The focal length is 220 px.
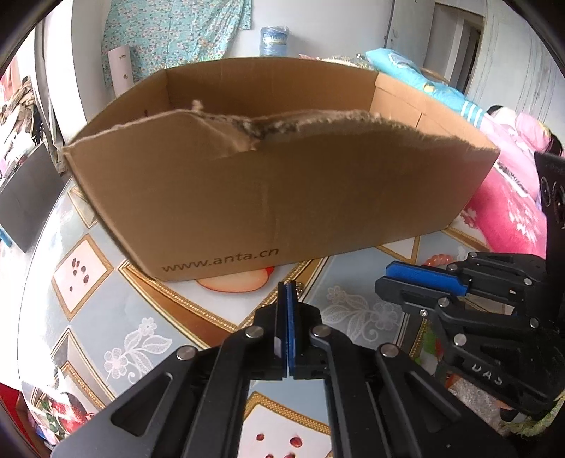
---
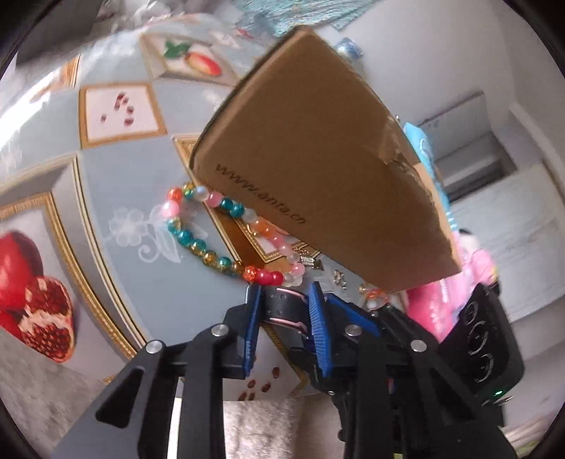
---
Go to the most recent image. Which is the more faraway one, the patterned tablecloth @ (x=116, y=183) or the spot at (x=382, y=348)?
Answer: The patterned tablecloth @ (x=116, y=183)
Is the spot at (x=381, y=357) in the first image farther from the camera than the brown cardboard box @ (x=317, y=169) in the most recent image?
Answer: No
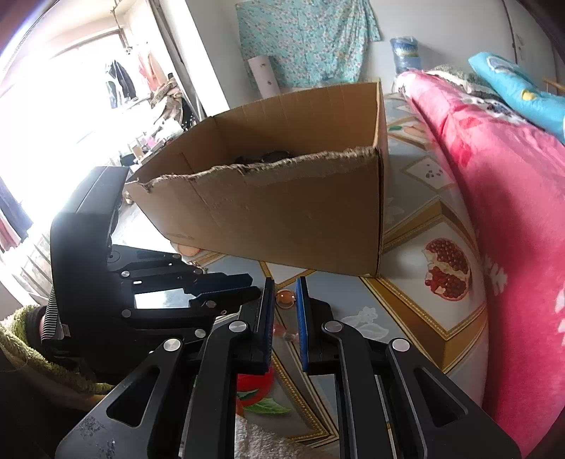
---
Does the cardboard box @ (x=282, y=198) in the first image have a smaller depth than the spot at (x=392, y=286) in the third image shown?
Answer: Yes
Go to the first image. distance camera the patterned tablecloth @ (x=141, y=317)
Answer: About 0.123 meters
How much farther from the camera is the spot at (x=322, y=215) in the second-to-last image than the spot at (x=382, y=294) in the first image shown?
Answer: 0.045 meters
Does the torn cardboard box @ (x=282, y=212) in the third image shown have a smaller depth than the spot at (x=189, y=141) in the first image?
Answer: No
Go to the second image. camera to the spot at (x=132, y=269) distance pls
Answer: About 0.101 meters
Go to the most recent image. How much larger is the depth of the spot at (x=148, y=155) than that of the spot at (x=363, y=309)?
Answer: About 1.180 meters
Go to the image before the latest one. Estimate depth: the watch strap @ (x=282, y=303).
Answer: About 0.114 meters
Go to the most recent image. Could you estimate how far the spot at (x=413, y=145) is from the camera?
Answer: About 0.280 meters
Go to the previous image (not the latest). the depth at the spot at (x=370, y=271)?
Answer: About 0.244 meters
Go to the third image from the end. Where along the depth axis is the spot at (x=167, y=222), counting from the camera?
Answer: About 0.094 meters
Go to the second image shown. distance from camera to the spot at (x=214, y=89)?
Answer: About 0.197 meters
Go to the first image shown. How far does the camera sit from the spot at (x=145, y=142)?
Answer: About 0.060 meters
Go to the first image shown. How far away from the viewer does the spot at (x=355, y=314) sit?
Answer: About 0.138 meters
